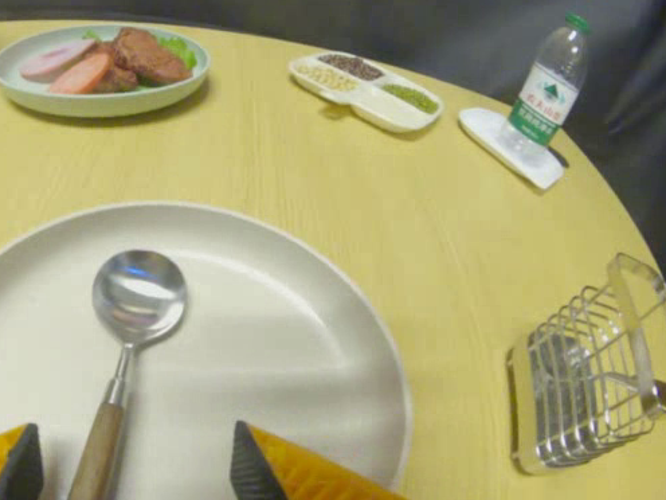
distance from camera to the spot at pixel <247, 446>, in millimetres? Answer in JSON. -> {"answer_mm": 134}
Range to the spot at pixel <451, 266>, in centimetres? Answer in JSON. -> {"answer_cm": 31.5}
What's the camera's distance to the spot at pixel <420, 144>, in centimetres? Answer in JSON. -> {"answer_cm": 43.9}
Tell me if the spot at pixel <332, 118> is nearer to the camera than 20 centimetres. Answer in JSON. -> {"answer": false}
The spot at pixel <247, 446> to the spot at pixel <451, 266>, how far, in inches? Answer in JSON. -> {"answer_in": 8.7}
